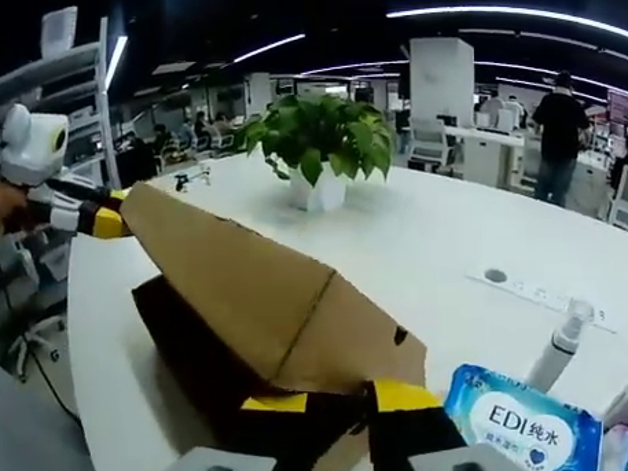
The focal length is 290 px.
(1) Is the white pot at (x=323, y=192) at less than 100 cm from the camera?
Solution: Yep.
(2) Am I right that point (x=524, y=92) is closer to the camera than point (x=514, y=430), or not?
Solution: Nope.
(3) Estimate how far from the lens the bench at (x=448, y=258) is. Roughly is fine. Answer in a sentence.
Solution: It's about 48 cm away.
